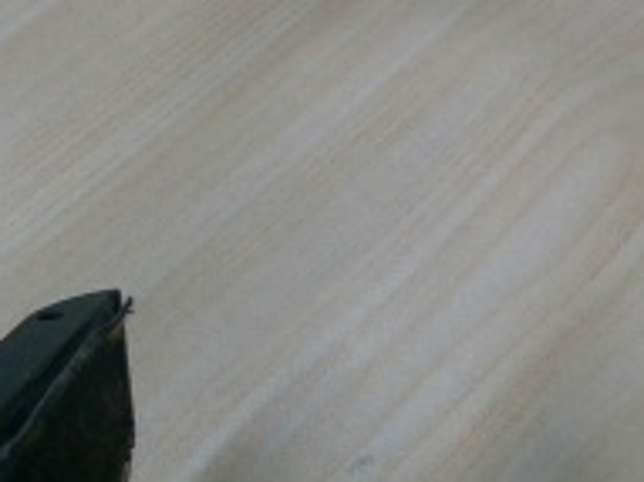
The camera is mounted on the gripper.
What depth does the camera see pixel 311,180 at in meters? Around 0.148 m.
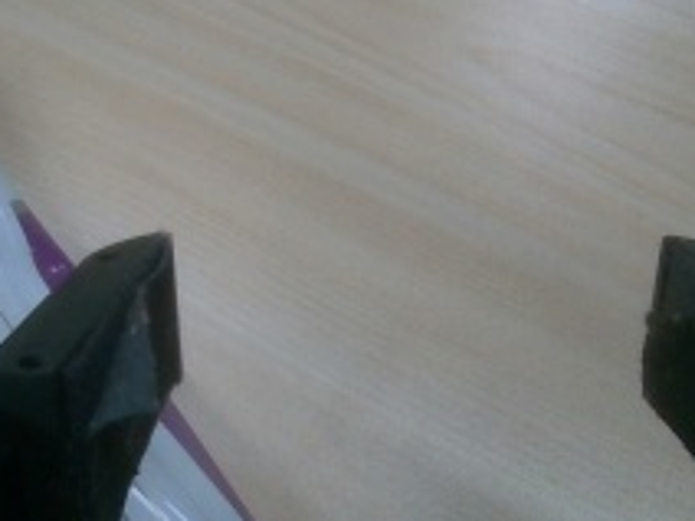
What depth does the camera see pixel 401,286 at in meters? Around 0.172 m.
